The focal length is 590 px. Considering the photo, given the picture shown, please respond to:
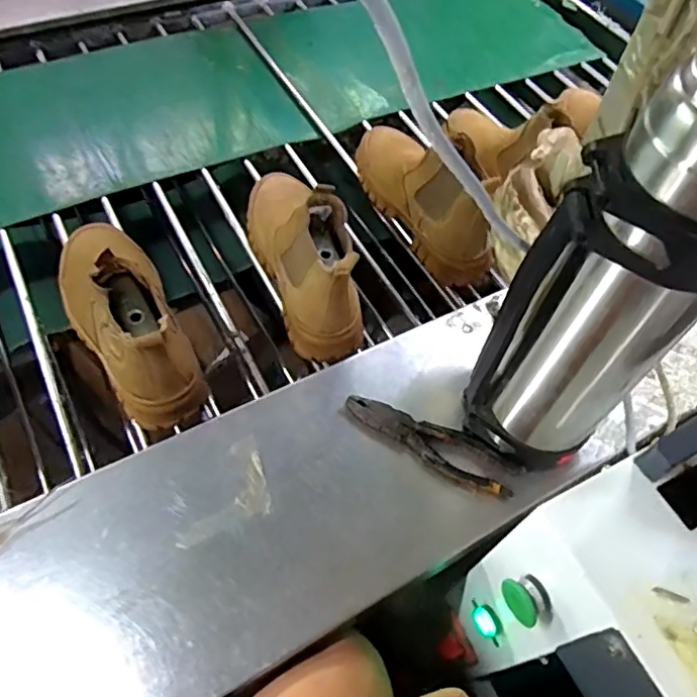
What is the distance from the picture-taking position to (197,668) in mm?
495

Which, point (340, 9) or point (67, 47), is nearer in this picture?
point (67, 47)

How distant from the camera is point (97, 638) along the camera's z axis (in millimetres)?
496

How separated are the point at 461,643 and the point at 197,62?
1.04 m

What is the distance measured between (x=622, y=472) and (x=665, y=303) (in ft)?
0.45

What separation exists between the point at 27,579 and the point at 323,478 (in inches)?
10.97

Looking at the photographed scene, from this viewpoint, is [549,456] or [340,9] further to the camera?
[340,9]

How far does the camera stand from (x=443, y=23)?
132.8 centimetres

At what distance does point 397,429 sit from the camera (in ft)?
2.04

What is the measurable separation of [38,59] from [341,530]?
1.03m

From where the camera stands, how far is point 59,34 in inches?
43.09

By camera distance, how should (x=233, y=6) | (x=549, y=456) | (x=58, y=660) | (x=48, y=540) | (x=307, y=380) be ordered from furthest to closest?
1. (x=233, y=6)
2. (x=307, y=380)
3. (x=549, y=456)
4. (x=48, y=540)
5. (x=58, y=660)

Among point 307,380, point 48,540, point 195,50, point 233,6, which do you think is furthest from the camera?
point 233,6

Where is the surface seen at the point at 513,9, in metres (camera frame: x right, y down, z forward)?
(0.387, -0.793, 1.382)

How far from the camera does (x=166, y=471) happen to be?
23.29 inches

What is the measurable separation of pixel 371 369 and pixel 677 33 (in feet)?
1.37

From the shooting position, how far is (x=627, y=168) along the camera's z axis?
0.36 meters

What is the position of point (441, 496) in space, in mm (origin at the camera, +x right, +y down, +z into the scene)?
(94, 148, 592)

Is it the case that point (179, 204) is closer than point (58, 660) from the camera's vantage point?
No

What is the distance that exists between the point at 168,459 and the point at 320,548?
7.07 inches

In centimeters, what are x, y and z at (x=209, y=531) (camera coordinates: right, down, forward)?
(-13.2, 17.4, 56.0)

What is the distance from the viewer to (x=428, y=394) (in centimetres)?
67.2

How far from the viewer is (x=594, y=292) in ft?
1.45
